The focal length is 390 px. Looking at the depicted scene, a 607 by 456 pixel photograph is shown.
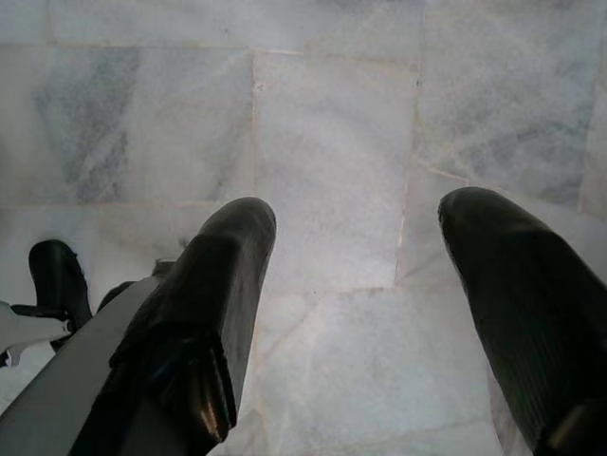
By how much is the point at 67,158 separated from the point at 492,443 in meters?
0.90

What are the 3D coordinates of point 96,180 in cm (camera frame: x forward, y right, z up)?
(60.8, -33.1, 6.7)

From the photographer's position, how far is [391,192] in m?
0.65

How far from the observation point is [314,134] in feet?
2.07

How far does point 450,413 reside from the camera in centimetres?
70.8

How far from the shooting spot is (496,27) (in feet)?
2.10

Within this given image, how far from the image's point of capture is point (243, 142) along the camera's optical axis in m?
0.62

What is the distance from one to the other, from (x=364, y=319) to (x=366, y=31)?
48.2 cm

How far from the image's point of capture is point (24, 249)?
0.61m

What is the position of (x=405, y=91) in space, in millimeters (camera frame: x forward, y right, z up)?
(634, 167, 217)

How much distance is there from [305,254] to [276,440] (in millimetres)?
346

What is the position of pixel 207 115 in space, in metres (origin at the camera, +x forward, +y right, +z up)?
(0.610, -0.154, 0.171)

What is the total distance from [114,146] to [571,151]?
0.78 metres

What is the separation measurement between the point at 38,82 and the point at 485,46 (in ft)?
2.34

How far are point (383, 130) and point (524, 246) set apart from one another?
0.60 m

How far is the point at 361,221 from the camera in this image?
654 millimetres

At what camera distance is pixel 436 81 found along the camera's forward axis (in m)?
0.64

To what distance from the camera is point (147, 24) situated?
1.910 ft
